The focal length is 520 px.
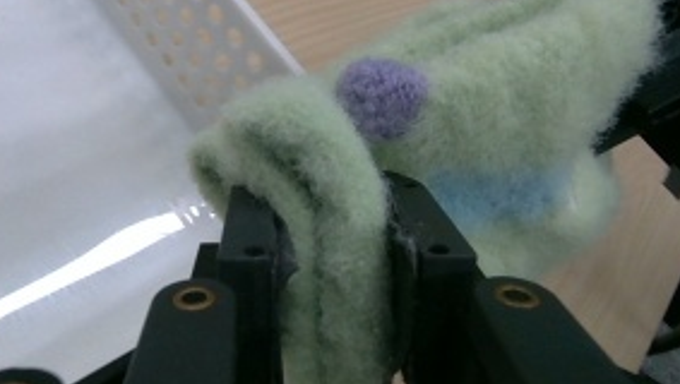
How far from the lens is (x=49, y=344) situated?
0.193 metres

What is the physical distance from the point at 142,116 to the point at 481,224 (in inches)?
8.30

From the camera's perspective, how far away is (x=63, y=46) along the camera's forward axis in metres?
0.261

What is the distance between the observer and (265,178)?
0.084 metres

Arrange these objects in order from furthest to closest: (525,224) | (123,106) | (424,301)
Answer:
1. (123,106)
2. (525,224)
3. (424,301)

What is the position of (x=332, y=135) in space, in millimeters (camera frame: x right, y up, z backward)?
(-1, 9, -82)

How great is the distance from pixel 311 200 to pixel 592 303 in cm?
35.2

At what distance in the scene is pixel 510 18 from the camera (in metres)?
0.103

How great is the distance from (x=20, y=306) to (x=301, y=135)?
0.173 meters

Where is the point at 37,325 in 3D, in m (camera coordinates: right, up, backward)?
(-0.119, -0.053, -0.194)

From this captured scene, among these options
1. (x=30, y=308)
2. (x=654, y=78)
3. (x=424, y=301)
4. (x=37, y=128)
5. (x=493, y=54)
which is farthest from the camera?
(x=37, y=128)

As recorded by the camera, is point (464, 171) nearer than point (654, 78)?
Yes

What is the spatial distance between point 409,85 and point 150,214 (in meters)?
0.187

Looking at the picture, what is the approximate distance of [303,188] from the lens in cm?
8.3

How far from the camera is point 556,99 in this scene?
95mm

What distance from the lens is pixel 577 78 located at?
0.319 ft

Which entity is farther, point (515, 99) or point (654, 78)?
point (654, 78)

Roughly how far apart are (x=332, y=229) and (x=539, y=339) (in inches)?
1.35

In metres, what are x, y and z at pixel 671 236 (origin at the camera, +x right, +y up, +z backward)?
(0.283, -0.038, -0.480)

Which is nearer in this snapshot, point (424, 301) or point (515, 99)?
point (424, 301)

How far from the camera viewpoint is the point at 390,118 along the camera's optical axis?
0.291 ft

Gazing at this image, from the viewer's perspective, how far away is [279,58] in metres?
0.218

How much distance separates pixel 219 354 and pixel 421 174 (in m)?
0.053
